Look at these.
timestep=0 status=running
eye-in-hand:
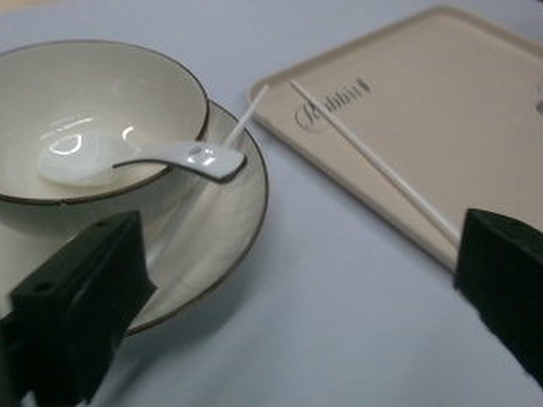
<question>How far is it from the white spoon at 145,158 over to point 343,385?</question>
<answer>5.5 in</answer>
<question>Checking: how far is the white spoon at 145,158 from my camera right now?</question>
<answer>6.0 in</answer>
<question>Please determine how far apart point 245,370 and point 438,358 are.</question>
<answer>4.0 in</answer>
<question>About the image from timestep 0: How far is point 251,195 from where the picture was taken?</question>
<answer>8.2 in</answer>
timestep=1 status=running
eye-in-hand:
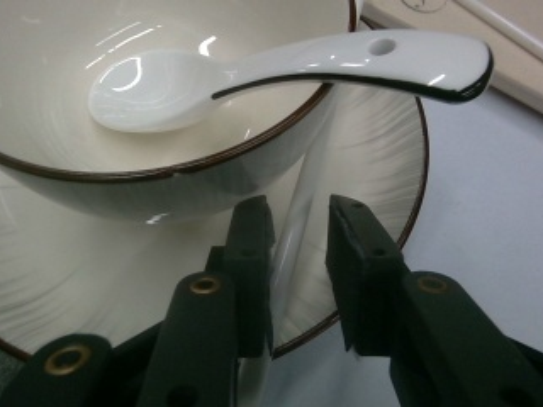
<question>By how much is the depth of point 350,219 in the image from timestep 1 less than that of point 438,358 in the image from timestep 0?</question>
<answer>4.1 in</answer>
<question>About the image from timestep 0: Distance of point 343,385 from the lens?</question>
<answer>6.9 in</answer>
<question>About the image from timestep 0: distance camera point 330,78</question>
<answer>13.5 in</answer>
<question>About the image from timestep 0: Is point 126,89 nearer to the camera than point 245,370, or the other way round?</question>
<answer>Point 245,370</answer>
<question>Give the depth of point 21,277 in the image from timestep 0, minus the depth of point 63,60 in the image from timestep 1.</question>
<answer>1.9 in</answer>
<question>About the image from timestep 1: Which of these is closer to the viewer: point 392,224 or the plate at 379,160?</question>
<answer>Point 392,224</answer>
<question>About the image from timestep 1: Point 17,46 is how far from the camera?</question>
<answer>4.6 in</answer>
